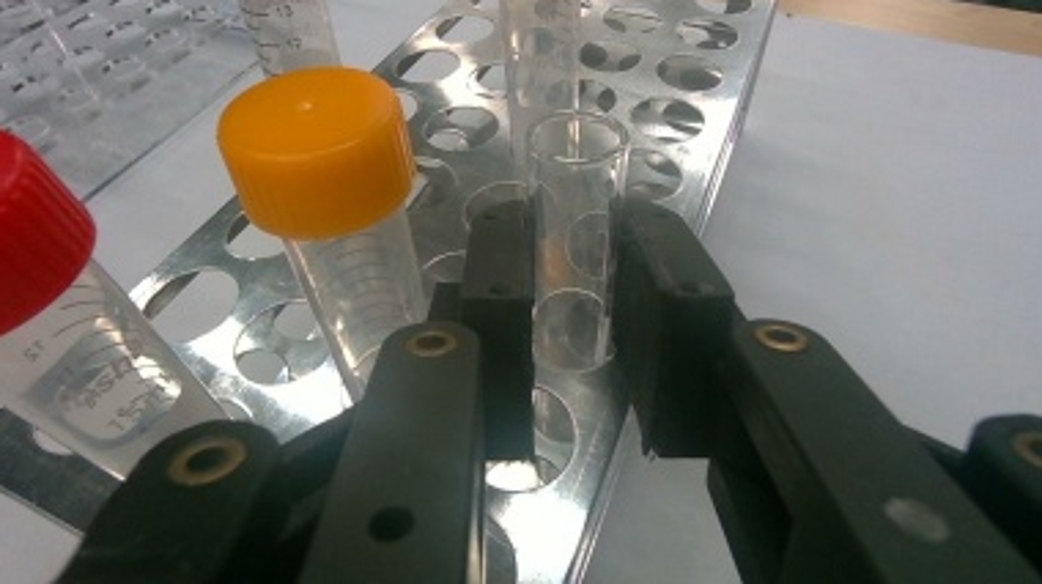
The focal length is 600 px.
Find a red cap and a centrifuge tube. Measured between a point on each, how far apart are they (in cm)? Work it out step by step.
Red cap: pixel (23, 231), depth ≈ 5.3 cm
Centrifuge tube: pixel (58, 349), depth ≈ 6.2 cm
Gap in the image plane ≈ 1.3 cm
Depth gap = 6.2 − 5.3 = 0.9 cm
Distance = √(gap in the image plane² + depth gap²) = √(1.3² + 0.9²) = 1.6 cm
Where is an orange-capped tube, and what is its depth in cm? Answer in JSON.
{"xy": [313, 130], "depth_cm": 6.5}
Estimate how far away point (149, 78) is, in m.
0.259
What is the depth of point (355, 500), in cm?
5.1
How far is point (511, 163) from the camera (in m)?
0.141
